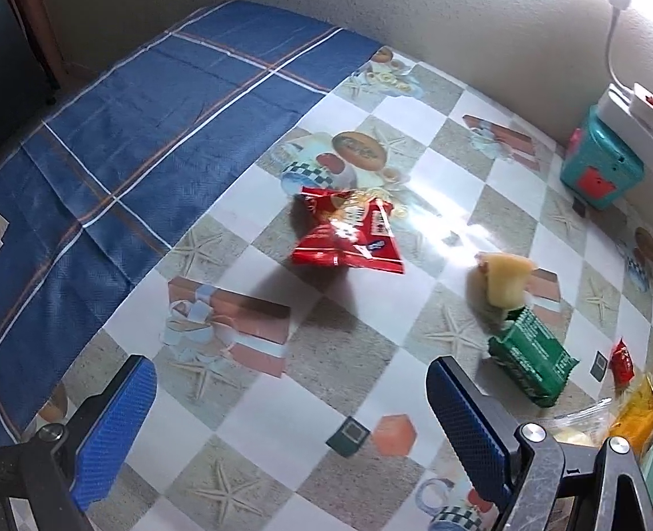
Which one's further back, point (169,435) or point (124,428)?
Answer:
point (169,435)
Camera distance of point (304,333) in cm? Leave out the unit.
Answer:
23.8
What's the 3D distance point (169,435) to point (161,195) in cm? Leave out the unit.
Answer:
19.3
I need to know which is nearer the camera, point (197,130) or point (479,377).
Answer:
point (479,377)
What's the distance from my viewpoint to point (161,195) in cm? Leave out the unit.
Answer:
27.2
